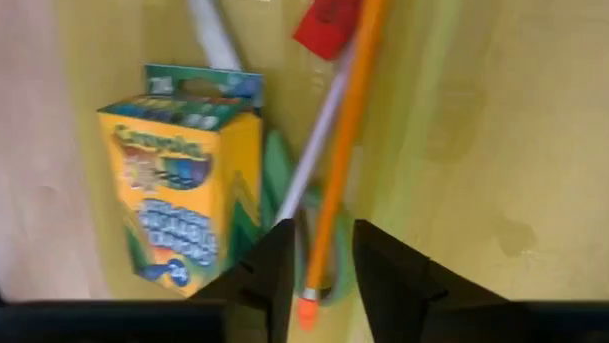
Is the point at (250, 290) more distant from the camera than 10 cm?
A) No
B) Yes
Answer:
A
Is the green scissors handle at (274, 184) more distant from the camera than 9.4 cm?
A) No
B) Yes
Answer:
B
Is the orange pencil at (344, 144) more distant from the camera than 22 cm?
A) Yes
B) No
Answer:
B
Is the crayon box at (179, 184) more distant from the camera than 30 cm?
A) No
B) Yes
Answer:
A
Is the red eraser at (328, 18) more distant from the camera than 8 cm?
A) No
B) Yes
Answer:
B
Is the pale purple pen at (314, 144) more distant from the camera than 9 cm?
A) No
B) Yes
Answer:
B
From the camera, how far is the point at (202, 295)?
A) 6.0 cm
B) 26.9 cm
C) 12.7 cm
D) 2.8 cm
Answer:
A
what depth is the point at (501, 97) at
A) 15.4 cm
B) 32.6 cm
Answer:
A
